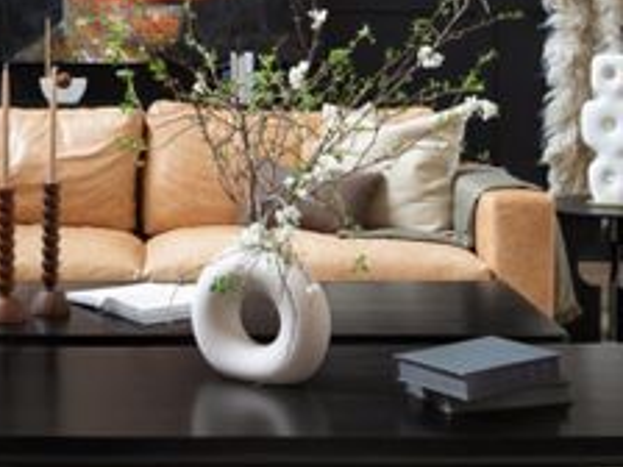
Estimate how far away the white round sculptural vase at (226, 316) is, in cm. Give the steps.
Edge pixels: (190, 318), (331, 318)
Real span ≈ 25.0 cm
Span in pixels = 331 − 190 = 141 px
Focal length ≈ 1550 px
Distance from the camera = focal length × real span ÷ span in pixels = 1550 × 25.0 ÷ 141 = 274.8 cm
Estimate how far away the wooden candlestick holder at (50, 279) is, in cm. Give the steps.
Edge pixels: (50, 179), (50, 321)
Real span ≈ 31.7 cm
Span in pixels = 321 − 179 = 142 px
Distance from the camera = focal length × real span ÷ span in pixels = 1550 × 31.7 ÷ 142 = 346.0 cm
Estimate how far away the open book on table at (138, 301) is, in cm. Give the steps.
Edge pixels: (67, 301), (193, 301)
Real span ≈ 28.1 cm
Span in pixels = 193 − 67 = 126 px
Distance from the camera = focal length × real span ÷ span in pixels = 1550 × 28.1 ÷ 126 = 345.7 cm
